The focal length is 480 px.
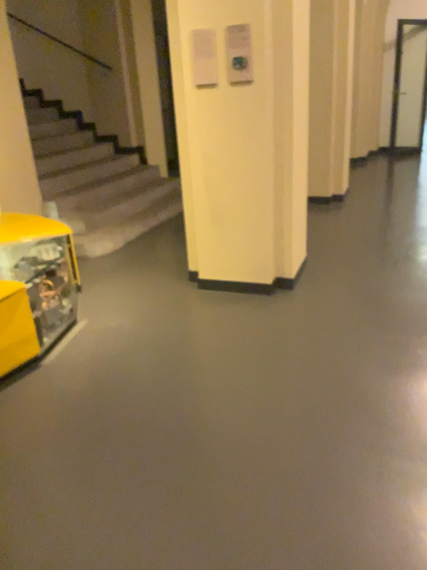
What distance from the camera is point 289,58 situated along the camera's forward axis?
3078 millimetres

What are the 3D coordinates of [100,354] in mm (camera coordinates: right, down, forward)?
(-654, 437, 2791)

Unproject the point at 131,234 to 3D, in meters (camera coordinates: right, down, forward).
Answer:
(-0.83, -0.46, 4.91)

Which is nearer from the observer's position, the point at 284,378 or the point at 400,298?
the point at 284,378

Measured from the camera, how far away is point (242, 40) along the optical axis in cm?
283

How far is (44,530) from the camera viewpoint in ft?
5.49

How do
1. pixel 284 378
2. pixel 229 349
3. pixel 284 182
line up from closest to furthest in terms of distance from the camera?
pixel 284 378, pixel 229 349, pixel 284 182

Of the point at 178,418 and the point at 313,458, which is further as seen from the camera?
the point at 178,418

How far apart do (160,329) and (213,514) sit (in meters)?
1.48

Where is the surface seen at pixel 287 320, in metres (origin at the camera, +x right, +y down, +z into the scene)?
(0.47, 0.27, 3.04)

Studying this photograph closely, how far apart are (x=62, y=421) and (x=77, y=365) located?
0.49 m

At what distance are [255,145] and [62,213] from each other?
8.02 ft

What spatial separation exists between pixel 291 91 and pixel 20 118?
8.22ft

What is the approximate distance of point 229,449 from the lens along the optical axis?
1988 millimetres

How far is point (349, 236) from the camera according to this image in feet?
15.0

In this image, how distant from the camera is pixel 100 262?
4238 millimetres

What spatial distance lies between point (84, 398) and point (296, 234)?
1.83 metres

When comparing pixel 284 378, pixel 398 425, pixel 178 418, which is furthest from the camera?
pixel 284 378

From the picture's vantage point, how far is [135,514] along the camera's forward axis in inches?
67.5

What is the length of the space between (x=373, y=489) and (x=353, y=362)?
2.85ft

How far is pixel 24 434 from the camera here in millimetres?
2164

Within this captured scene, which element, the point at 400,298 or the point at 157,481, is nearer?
the point at 157,481

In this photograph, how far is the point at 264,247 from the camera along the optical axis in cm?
327
